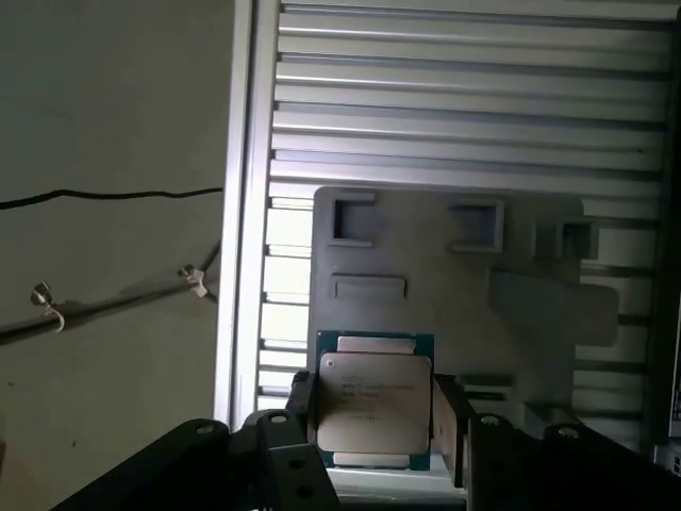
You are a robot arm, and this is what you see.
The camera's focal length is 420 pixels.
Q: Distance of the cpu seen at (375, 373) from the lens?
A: 15.7 cm
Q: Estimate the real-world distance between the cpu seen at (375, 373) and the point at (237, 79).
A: 28.5 cm
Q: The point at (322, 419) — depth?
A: 15.8 cm
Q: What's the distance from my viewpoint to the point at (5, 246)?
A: 118.0 cm
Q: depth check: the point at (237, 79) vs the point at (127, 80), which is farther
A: the point at (127, 80)
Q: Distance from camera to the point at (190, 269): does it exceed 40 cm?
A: yes
